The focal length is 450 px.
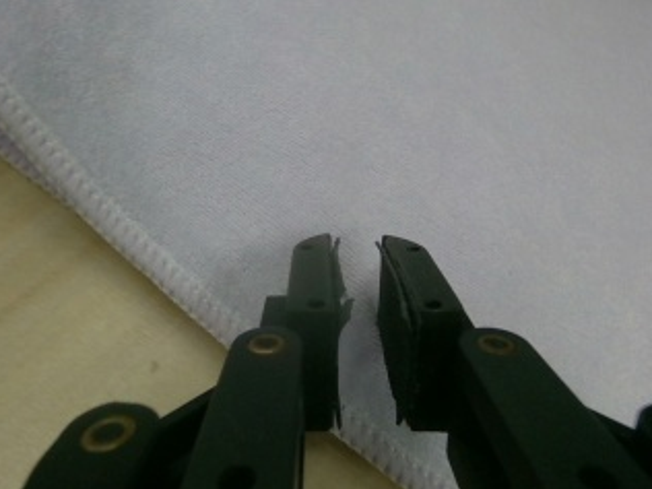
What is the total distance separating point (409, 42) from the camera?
18.1 cm

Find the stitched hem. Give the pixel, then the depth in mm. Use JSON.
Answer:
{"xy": [112, 219], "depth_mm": 96}

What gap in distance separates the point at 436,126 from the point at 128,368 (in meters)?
0.132

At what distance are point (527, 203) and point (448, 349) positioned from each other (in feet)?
0.378

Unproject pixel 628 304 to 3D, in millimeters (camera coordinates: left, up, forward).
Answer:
(-111, -22, 166)

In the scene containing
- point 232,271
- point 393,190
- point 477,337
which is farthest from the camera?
point 393,190

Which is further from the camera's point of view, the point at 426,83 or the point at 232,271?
the point at 426,83

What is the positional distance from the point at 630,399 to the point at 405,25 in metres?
0.158

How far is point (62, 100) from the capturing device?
0.106 meters

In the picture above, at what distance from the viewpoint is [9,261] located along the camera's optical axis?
10.8 cm

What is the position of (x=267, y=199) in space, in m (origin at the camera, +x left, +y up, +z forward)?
(0.016, 0.013, 0.124)

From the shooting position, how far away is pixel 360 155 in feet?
0.493

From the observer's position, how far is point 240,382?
0.060 metres

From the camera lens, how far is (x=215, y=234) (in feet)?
0.367

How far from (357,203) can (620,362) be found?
0.104 m

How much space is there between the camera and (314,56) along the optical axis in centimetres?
16.1

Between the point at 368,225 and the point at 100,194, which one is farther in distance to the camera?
the point at 368,225

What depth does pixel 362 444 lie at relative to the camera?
0.094 meters
